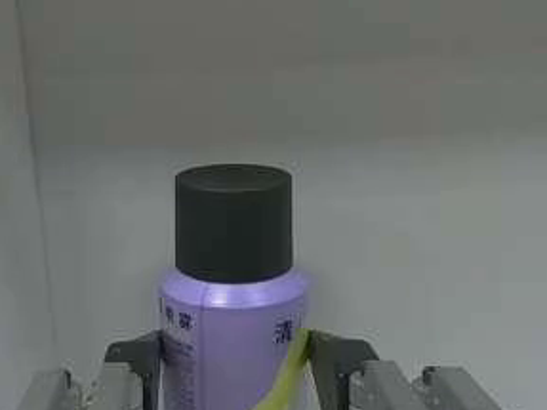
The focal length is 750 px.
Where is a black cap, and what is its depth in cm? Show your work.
Position in the image: (231, 205)
Endpoints: (176, 224), (290, 224)
Span in the image = 290 − 176 = 114 px
Actual span ≈ 3.3 cm
Depth = focal length × actual span / span in the image = 750 × 3.3 / 114 = 21.7 cm
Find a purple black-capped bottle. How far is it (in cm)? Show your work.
Position in the image: (231, 300)
Endpoints: (161, 293), (305, 293)
Span in the image = 305 − 161 = 144 px
Actual span ≈ 4.2 cm
Depth = focal length × actual span / span in the image = 750 × 4.2 / 144 = 21.9 cm
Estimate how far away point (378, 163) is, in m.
0.272
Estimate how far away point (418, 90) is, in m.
0.266
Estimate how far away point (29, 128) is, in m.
0.273
